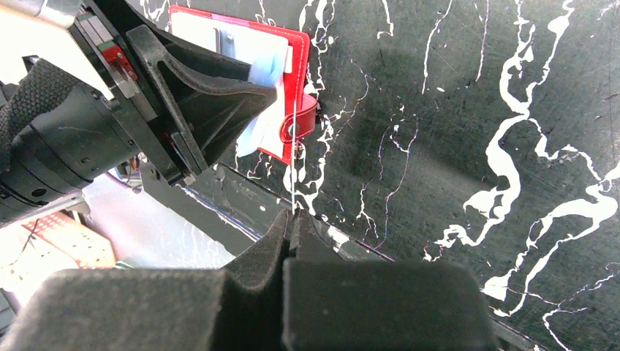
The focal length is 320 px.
[request] Say which is more distant from the camera: pixel 346,144 or pixel 580,141.
[reply] Farther: pixel 346,144
[request] i need the depth for pixel 82,254
[reply] 675 millimetres from the camera.
[request] Is pixel 148,200 nearer the camera than pixel 164,42 is? (yes/no)
[reply] No
[request] Estimate, in the real 3D scene, the distance from pixel 578,227 to pixel 580,141.
[reply] Approximately 47 millimetres.
